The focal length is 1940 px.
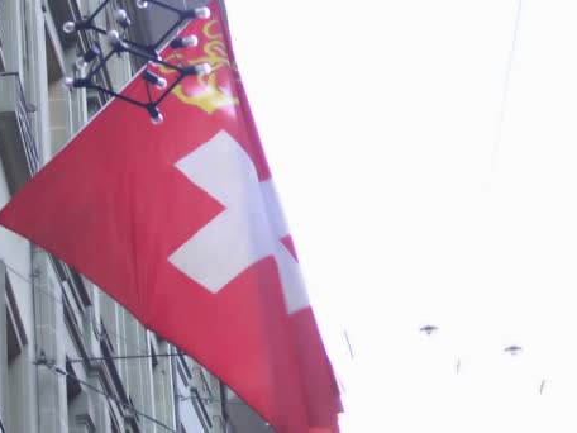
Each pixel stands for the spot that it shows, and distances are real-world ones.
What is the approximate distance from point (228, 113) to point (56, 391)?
15.3 feet

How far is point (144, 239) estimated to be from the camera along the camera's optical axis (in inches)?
619

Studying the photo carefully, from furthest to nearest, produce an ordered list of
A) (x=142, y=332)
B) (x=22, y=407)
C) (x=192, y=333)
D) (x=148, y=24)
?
(x=148, y=24) → (x=142, y=332) → (x=22, y=407) → (x=192, y=333)

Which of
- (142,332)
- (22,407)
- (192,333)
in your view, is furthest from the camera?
(142,332)

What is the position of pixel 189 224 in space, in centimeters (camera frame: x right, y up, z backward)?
(-82, -7, -1604)

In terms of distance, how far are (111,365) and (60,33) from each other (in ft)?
15.7

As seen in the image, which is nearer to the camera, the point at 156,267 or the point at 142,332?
the point at 156,267

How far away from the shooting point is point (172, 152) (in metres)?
16.4

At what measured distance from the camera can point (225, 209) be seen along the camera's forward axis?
1642 centimetres

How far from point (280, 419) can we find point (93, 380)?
9.05 m

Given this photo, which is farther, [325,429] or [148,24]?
[148,24]

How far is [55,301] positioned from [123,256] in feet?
18.2

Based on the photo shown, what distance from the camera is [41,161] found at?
2221cm

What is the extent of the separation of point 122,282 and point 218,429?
2756cm

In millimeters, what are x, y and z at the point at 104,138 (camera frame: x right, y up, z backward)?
(-1537, 650, -16172)

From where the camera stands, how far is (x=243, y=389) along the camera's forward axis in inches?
606

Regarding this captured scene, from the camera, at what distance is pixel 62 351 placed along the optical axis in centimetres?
2121

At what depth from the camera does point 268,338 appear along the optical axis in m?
15.9

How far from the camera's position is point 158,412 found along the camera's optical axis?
31933 mm

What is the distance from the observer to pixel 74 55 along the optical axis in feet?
91.5

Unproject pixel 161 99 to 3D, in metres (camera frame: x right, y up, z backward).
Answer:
(-1.06, 0.97, -16.10)

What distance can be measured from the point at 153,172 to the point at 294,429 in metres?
2.52

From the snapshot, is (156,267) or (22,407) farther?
(22,407)
